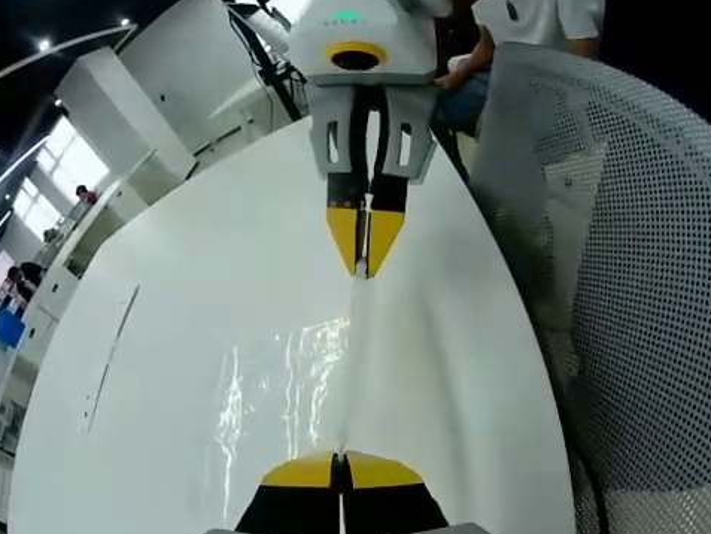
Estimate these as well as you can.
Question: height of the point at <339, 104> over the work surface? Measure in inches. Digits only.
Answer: 6.4

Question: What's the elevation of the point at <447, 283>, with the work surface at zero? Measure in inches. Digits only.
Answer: 0.0

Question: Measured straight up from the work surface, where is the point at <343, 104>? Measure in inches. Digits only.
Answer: 6.3

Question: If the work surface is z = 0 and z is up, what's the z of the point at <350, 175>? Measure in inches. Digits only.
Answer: 4.7

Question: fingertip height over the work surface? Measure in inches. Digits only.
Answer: 3.9

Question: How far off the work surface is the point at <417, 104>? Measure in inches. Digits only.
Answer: 5.8

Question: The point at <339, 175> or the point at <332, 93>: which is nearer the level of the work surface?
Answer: point at <339, 175>

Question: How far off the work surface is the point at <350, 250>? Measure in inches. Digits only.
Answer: 3.2

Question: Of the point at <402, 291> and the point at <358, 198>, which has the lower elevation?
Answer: point at <402, 291>

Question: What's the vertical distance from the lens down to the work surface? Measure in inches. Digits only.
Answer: 8.5

